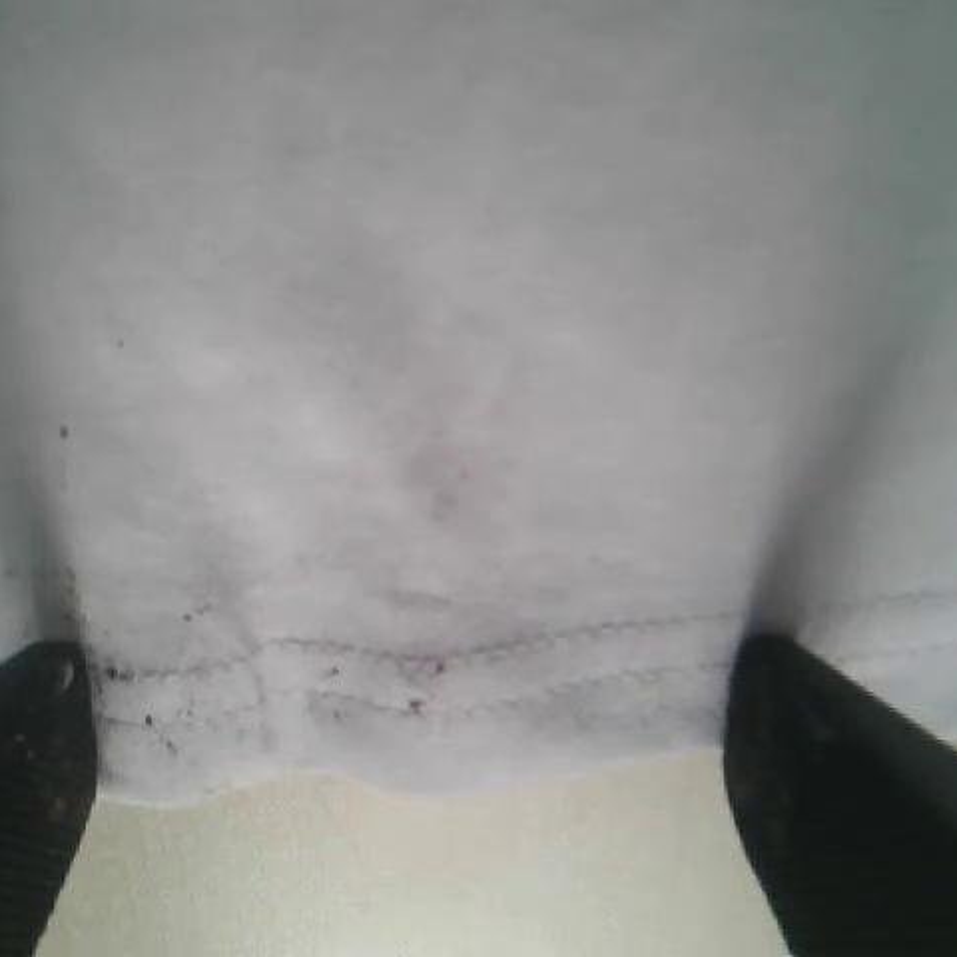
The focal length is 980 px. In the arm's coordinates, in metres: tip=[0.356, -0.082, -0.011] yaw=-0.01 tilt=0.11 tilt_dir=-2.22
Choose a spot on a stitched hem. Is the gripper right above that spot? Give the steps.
Stitched hem: pixel (411, 680)
Going straight down, the gripper lands at: (405, 682)
Gap right in the picture ≈ 0.000 m
Gap up in the picture ≈ 0.000 m
Picture right, in the arm's axes = (cos(yaw), sin(yaw)) = (cos(-0.01), sin(-0.01)) = (1.000, -0.010)
Picture up, in the arm's axes = (-sin(yaw), cos(yaw)) = (0.010, 1.000)
Move = gap right · picture right + gap up · picture up = 0.000 · (1.000, -0.010) + 0.000 · (0.010, 1.000) = (0.000, 0.000) m
Goal = tip + move = (0.356, -0.082) + (0.000, 0.000) = (0.356, -0.082) m
Length of the move = √(0.000² + 0.000²) = 0.000 m
Lined up (within 0.02 m)? 0.000 < 0.02, so yes
